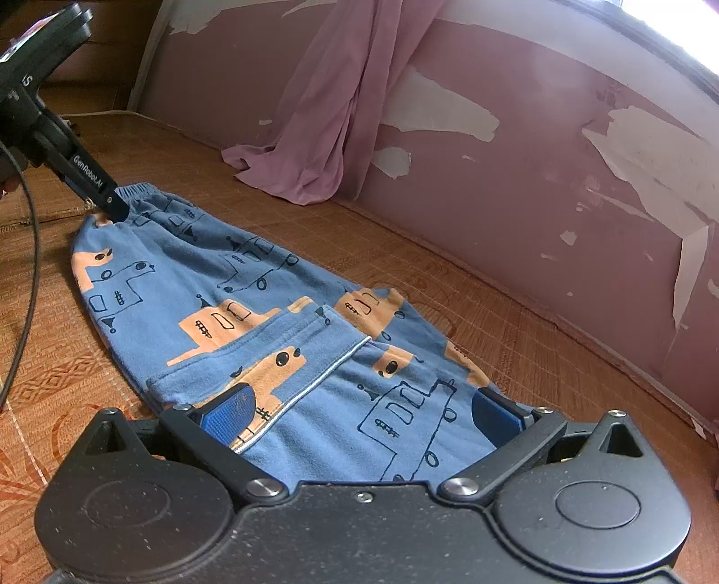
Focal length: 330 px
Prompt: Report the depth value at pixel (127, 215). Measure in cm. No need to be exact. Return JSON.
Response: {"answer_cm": 21}

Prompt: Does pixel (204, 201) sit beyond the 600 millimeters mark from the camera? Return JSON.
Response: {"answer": false}

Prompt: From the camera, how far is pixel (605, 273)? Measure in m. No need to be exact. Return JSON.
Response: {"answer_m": 0.46}

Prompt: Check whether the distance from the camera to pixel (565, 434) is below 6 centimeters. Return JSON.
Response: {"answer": false}

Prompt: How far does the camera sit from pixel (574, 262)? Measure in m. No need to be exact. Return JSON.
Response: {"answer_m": 0.48}

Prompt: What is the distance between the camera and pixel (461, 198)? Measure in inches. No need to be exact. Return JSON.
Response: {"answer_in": 21}

